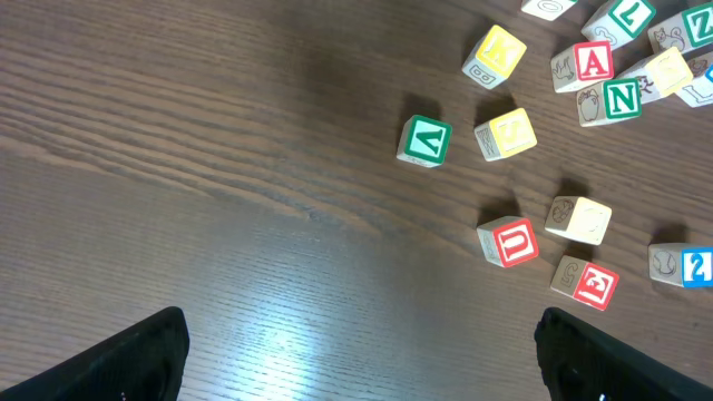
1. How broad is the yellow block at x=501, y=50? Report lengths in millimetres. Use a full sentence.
In reality, the yellow block at x=501, y=50 is 30 mm wide.
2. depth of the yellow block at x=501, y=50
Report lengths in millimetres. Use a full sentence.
The yellow block at x=501, y=50 sits 264 mm from the camera.
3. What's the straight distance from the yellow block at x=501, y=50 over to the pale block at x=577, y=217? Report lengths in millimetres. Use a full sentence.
The 3D distance between the yellow block at x=501, y=50 and the pale block at x=577, y=217 comes to 137 mm.
